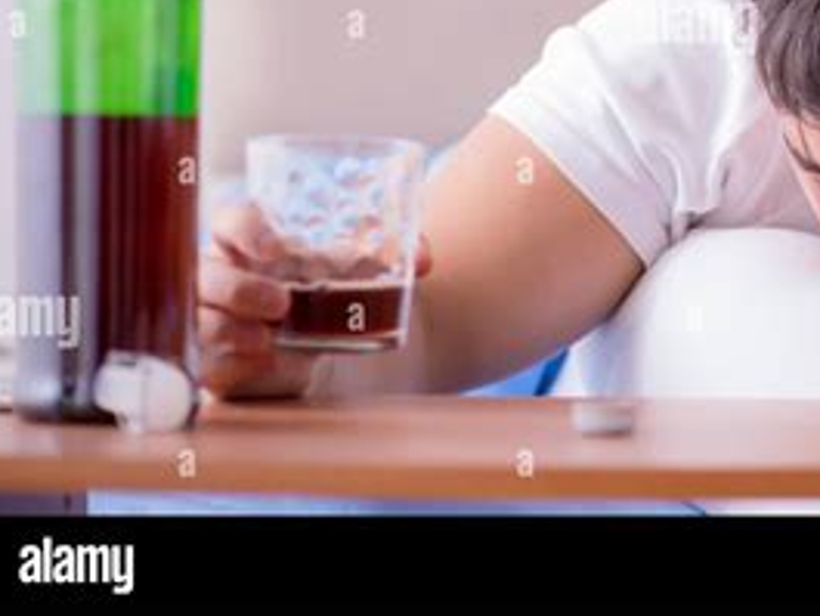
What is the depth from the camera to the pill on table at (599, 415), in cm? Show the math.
Opposite edges: (571, 417), (636, 417)
True span across the line of sight ≈ 3.0 cm
Apparent span = 636 − 571 = 65 px
Focal length ≈ 3560 px
Distance = focal length × true span ÷ apparent span = 3560 × 3.0 ÷ 65 = 164.3 cm
